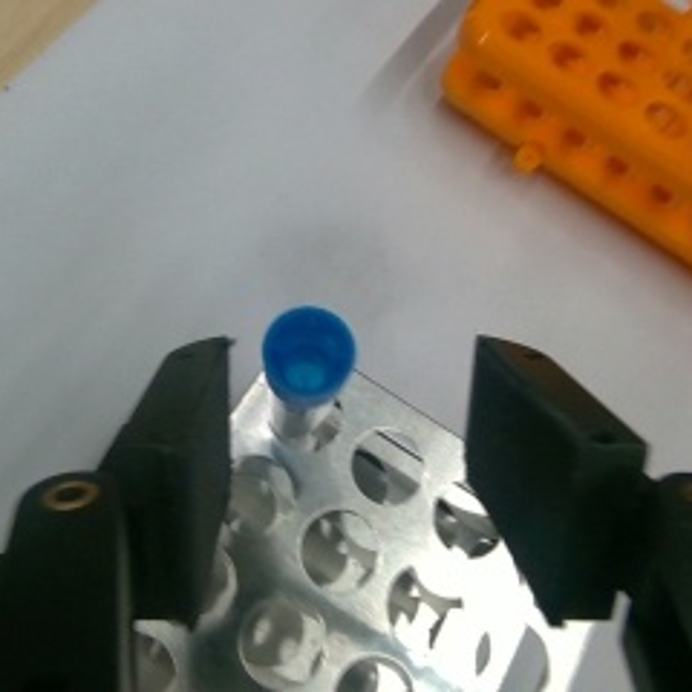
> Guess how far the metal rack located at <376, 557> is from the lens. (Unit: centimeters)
14.5 centimeters
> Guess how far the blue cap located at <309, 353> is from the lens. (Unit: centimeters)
10.9 centimeters
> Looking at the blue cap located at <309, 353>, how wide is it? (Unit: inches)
0.6 inches
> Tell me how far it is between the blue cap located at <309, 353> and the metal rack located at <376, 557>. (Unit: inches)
2.5 inches
